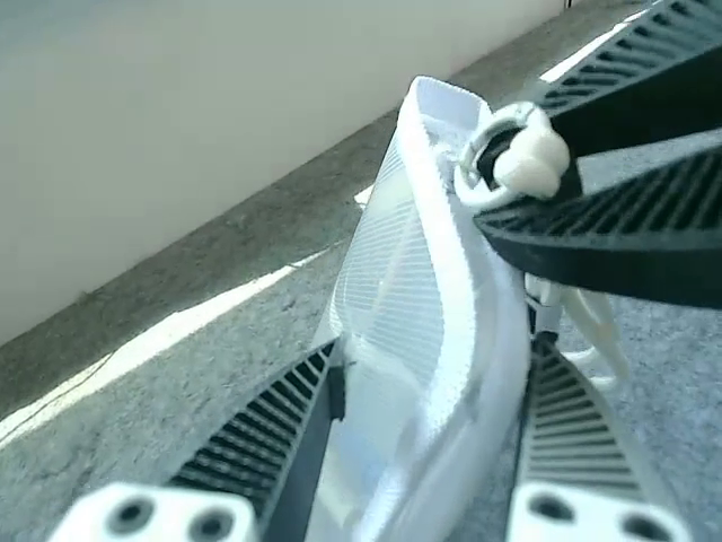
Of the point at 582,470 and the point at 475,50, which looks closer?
the point at 582,470

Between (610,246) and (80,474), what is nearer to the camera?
(610,246)

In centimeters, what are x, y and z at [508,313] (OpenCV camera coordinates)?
(3.3, 1.0, 11.3)

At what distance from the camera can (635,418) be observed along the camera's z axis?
0.267m

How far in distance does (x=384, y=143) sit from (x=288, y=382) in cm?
46.7

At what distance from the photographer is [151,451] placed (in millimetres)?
345

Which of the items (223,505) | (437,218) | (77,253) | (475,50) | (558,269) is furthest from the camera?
(475,50)

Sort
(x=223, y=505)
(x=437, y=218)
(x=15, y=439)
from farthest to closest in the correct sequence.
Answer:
(x=15, y=439) > (x=437, y=218) > (x=223, y=505)

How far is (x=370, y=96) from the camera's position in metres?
0.593

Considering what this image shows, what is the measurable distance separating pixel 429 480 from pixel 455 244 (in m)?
0.052

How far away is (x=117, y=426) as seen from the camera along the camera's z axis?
37.0 centimetres

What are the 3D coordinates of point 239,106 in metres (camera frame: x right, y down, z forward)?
(-0.122, -0.164, 0.514)

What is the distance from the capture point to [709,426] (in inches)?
9.96

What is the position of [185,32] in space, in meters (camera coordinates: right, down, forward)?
(-0.156, -0.212, 0.456)

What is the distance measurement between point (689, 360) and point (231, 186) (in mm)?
436

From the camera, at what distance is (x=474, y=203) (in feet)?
0.397

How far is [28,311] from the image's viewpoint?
48.5cm

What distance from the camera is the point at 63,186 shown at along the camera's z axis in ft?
1.502

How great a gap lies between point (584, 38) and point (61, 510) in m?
0.681

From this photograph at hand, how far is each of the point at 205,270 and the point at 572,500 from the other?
0.440 m

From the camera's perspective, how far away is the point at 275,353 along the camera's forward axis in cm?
37.7

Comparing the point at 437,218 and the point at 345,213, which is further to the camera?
the point at 345,213

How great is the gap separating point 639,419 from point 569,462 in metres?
0.214
